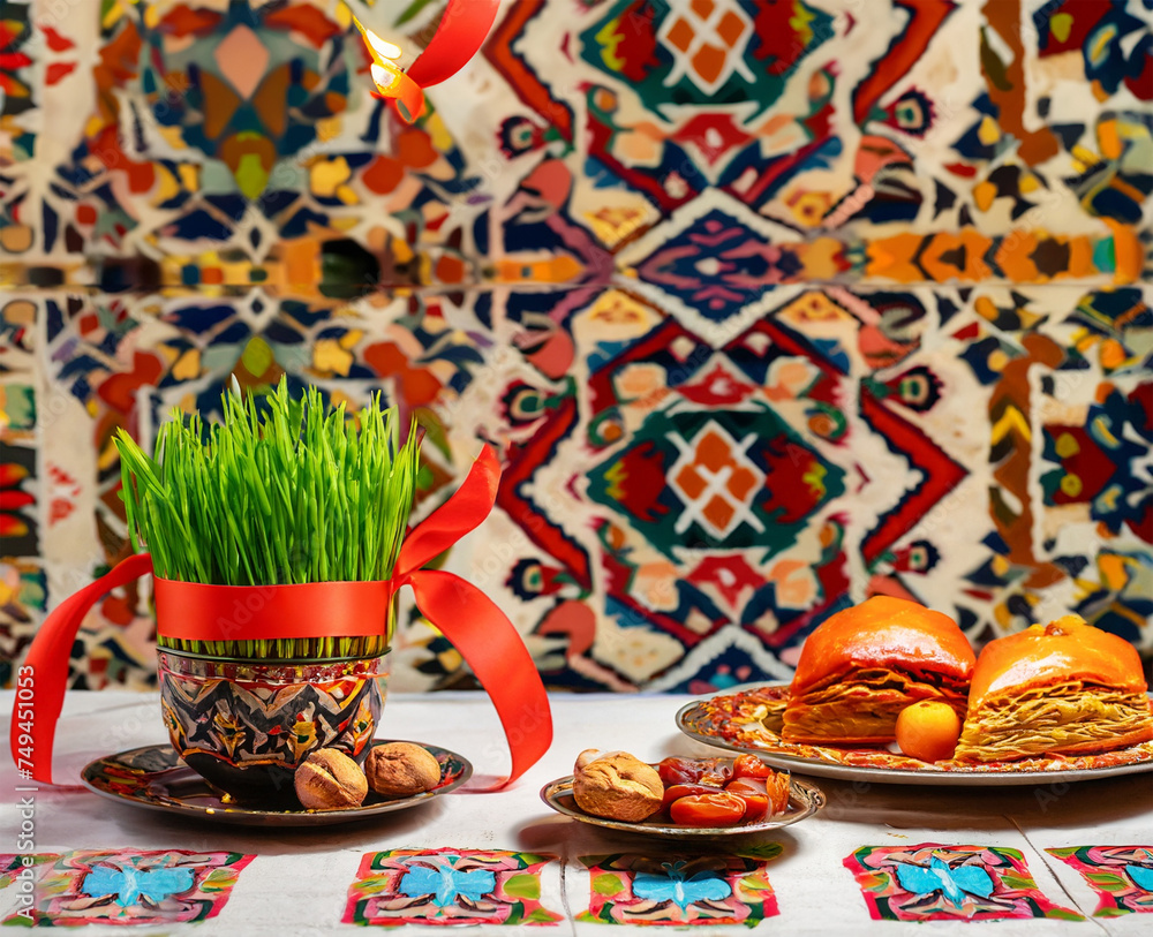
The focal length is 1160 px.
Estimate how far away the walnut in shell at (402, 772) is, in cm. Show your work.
Edges: (364, 768), (440, 769)
Real size ~ 4.7 cm
Size in the image = sqrt((440 - 364)**2 + (769 - 768)**2) = 76 px
Depth = focal length * real size / size in the image = 1160 * 4.7 / 76 = 71.7 cm
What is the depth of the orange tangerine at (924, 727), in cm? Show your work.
Edges: (894, 730), (960, 730)
Real size ~ 4.3 cm
Size in the image = 960 - 894 = 66 px
Depth = focal length * real size / size in the image = 1160 * 4.3 / 66 = 75.6 cm
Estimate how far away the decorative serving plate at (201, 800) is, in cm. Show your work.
Edges: (80, 778), (469, 778)
Real size ~ 24.5 cm
Size in the image = 469 - 80 = 389 px
Depth = focal length * real size / size in the image = 1160 * 24.5 / 389 = 73.1 cm
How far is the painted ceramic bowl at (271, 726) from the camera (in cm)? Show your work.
Edges: (161, 716), (381, 716)
Real size ~ 13.1 cm
Size in the image = 381 - 161 = 220 px
Depth = focal length * real size / size in the image = 1160 * 13.1 / 220 = 69.1 cm
